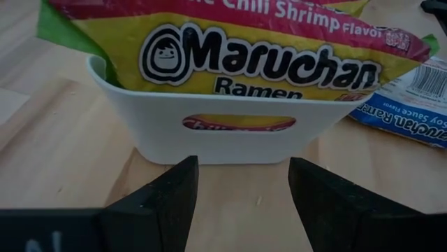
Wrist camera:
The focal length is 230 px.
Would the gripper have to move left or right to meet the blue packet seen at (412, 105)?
Right
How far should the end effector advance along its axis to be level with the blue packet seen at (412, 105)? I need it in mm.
95 mm
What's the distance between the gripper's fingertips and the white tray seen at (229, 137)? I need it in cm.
2.2 cm
